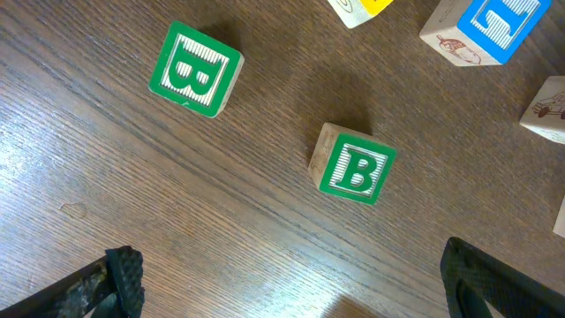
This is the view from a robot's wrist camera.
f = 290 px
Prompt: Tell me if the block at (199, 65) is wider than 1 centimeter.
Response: Yes

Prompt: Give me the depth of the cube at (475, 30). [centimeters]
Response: 12.1 centimeters

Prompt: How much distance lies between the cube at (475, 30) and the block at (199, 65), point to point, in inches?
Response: 4.6 inches

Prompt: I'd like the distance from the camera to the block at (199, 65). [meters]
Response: 0.117 meters

